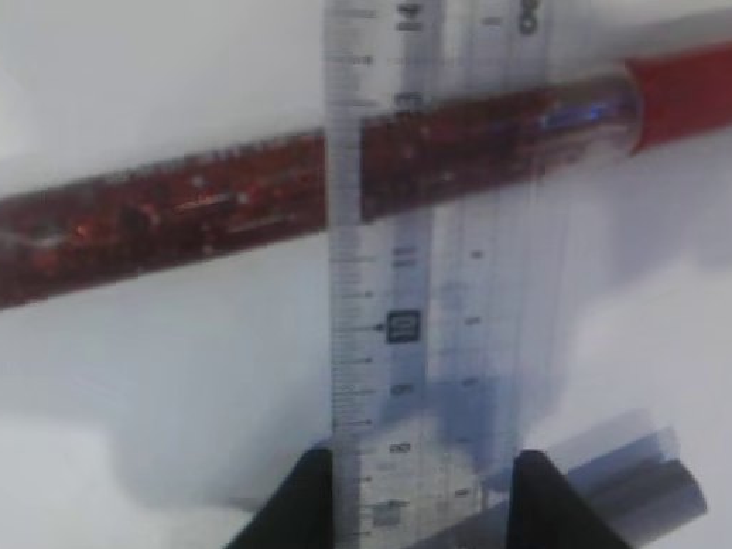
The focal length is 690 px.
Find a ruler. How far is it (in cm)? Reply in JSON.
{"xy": [427, 282], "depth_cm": 11.2}
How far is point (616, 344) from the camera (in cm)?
12.8
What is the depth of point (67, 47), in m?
0.092
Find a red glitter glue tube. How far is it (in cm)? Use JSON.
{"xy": [85, 234], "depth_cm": 9.1}
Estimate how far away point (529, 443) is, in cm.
13.0
